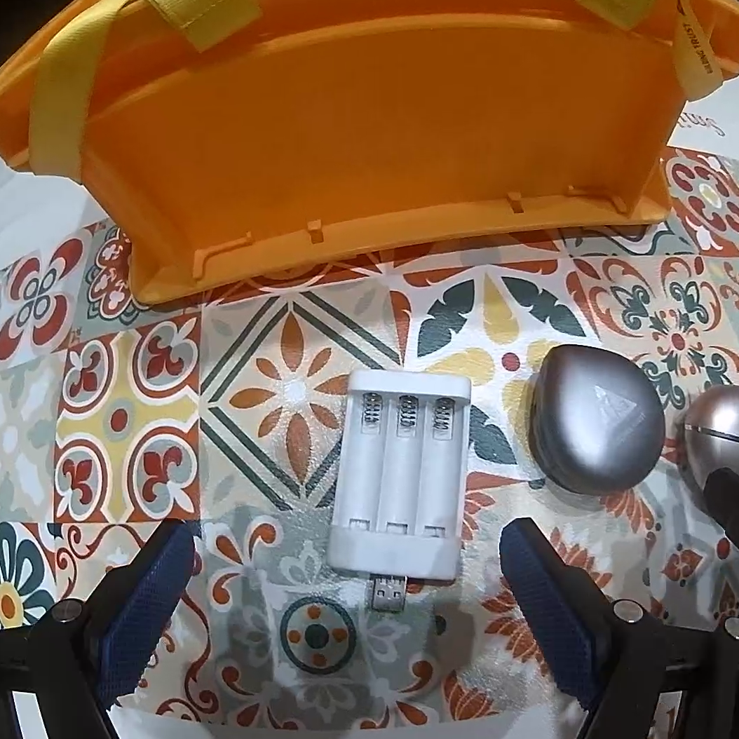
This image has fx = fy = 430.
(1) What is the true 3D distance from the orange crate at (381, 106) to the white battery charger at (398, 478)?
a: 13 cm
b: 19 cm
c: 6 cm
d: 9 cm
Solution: a
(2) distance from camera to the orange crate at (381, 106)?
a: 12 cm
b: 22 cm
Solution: a
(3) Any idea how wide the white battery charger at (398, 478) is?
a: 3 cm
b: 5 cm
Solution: b
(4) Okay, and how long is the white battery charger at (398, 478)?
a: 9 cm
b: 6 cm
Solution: a
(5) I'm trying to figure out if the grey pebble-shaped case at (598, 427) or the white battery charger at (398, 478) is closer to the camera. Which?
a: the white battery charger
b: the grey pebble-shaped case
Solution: b
